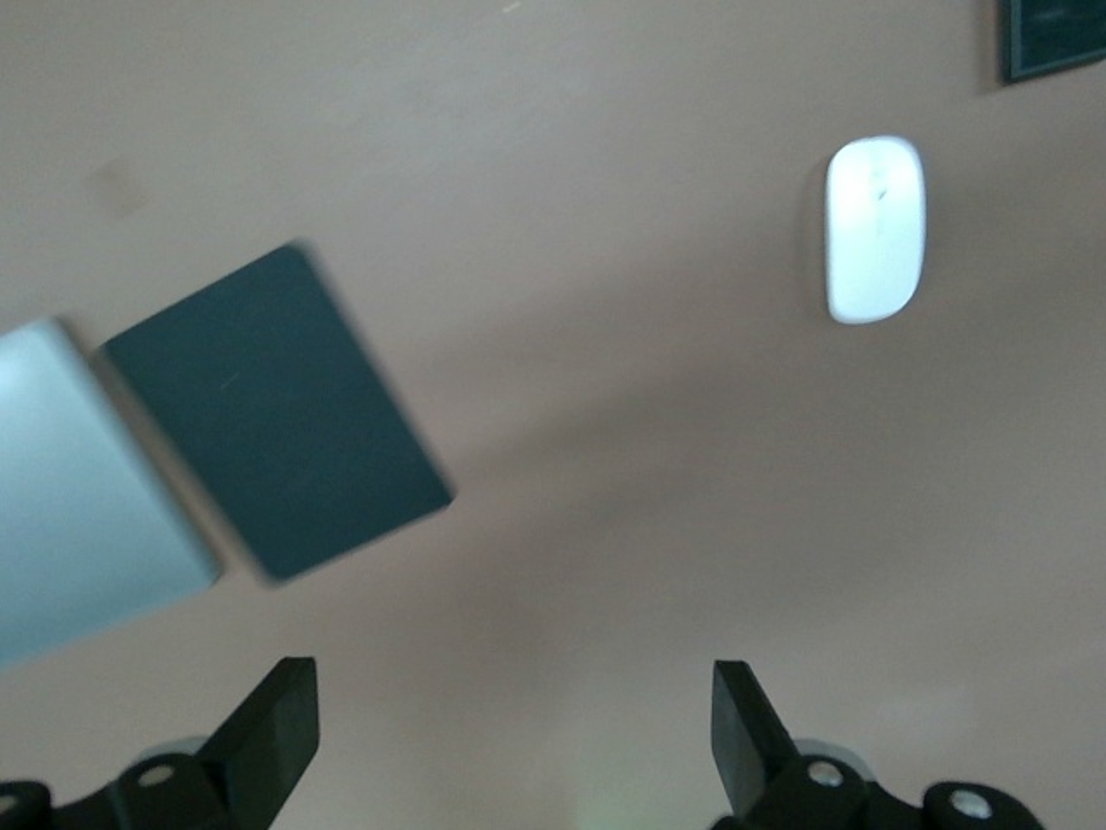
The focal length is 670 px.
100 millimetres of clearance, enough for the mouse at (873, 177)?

Yes

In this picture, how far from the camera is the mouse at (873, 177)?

0.411 metres

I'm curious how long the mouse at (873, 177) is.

0.116 metres

